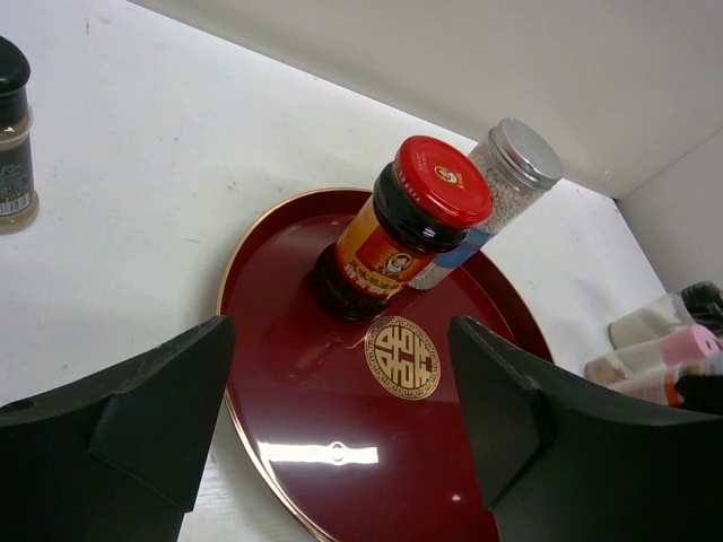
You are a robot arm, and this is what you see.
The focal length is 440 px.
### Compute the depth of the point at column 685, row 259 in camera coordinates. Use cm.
Around 71.5 cm.

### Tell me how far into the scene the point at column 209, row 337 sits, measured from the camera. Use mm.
It's 127 mm away.

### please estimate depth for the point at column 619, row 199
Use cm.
Its depth is about 82.2 cm.

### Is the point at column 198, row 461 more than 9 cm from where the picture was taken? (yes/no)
Yes.

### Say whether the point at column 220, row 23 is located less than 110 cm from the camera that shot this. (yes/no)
Yes.

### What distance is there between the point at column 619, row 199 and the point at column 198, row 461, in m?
The distance is about 0.911 m.

